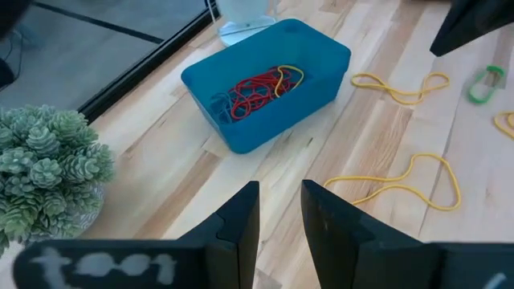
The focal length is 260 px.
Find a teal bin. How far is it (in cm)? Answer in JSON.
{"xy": [290, 43], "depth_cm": 38.8}
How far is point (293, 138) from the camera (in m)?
0.33
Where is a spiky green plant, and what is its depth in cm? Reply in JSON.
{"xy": [56, 164], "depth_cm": 20.4}
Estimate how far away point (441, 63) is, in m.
0.37
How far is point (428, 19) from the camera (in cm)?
43.8
